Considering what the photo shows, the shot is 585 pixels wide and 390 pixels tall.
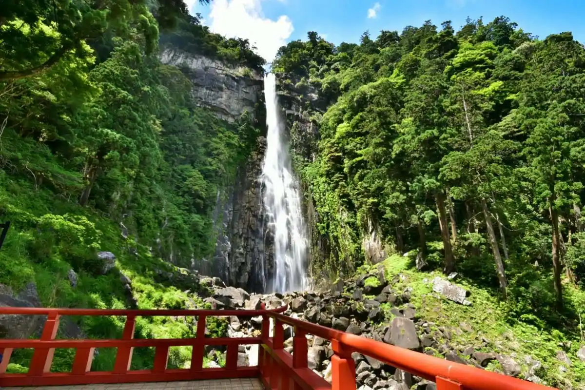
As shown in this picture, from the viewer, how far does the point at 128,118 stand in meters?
11.7

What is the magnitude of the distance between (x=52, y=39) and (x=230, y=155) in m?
19.4

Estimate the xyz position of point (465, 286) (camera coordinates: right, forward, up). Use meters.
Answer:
(7.19, 12.77, -3.81)

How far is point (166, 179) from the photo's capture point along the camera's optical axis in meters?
18.7

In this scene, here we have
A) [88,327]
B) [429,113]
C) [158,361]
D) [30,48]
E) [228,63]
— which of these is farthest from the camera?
[228,63]

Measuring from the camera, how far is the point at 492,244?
1239 cm

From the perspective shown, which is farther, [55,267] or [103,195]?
[103,195]

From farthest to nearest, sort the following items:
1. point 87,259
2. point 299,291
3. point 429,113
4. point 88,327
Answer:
point 299,291, point 429,113, point 87,259, point 88,327

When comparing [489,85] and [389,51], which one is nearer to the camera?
[489,85]

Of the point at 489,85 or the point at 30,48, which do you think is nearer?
the point at 30,48

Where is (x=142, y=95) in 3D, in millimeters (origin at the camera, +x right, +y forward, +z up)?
(-6387, 13109, 4248)

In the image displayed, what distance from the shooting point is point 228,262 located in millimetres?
20734

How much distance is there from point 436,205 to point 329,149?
11.2 metres

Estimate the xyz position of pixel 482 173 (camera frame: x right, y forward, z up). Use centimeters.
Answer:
(787, 1272, 90)

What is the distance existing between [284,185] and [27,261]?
2135 cm

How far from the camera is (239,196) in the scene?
80.4 feet

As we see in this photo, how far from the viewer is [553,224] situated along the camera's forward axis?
11.8 metres

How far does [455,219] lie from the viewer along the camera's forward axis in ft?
59.1

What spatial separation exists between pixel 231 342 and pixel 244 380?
0.44 m

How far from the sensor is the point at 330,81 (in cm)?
3181

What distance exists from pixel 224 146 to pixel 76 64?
17522 mm

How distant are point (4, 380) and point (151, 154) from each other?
1074 cm

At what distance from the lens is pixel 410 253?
55.5 feet
